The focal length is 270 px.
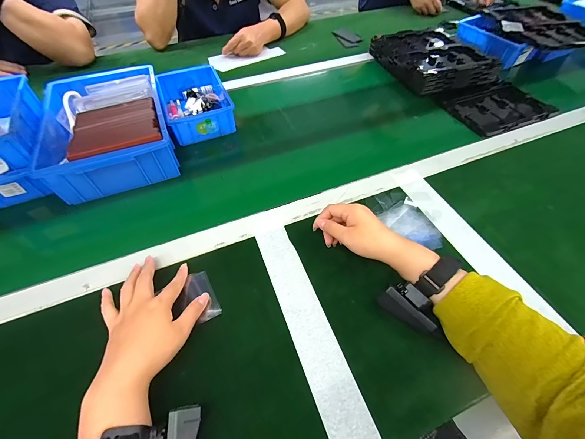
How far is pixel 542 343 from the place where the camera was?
26.9cm

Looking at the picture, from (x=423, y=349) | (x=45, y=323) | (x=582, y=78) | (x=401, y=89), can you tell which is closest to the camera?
(x=423, y=349)

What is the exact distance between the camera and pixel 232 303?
36.4 centimetres

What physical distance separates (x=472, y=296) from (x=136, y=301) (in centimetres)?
38.7

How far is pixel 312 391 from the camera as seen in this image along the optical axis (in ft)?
0.995

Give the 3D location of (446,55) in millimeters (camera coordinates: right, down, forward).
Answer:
(401, -427, 702)

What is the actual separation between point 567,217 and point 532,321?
0.274 meters

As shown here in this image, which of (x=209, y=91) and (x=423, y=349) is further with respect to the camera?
(x=209, y=91)

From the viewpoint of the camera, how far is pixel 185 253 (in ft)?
1.354

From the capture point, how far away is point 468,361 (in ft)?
1.010

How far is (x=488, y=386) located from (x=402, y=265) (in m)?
0.154

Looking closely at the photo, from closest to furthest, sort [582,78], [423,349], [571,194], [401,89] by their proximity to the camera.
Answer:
[423,349], [571,194], [401,89], [582,78]

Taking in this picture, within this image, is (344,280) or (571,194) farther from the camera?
(571,194)

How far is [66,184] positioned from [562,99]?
1311mm

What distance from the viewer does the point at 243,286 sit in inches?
14.88

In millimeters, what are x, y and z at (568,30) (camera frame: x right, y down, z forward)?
(741, -508, 723)

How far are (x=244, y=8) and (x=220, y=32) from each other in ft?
0.364

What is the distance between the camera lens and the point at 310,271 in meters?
0.388

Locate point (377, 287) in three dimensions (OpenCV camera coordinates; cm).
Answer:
(11.5, 9.2, 36.3)

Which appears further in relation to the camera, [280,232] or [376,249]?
[280,232]

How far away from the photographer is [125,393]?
250mm

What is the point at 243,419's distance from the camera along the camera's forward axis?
0.973 ft

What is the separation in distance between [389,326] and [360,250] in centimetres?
10.0
